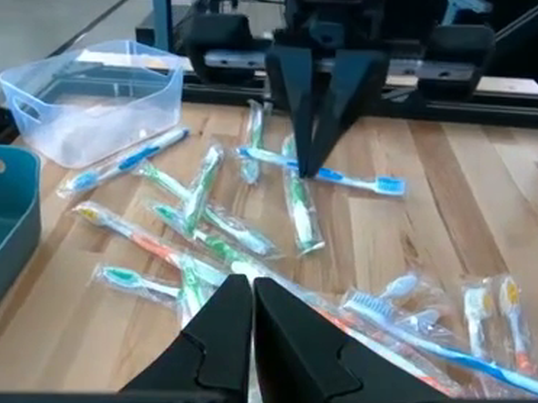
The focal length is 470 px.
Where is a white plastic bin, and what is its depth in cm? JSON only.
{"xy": [92, 97], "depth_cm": 69.5}
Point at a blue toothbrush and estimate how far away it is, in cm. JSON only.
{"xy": [366, 305], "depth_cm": 33.4}
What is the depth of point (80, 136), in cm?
52.5
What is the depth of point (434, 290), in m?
0.384
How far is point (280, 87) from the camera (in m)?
0.309
